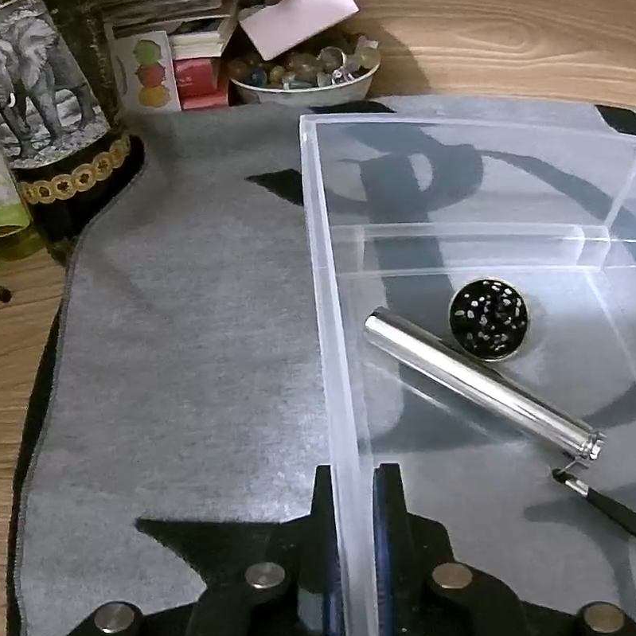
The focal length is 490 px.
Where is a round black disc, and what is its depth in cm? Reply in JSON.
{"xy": [489, 318], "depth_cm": 19.2}
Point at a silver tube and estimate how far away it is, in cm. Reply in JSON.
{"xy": [480, 384], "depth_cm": 18.0}
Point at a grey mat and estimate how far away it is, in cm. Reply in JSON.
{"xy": [201, 337], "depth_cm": 20.7}
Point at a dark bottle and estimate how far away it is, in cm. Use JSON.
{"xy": [26, 2], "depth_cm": 12.5}
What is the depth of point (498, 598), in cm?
7.1
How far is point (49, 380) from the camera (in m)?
0.199
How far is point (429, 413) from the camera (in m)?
0.190
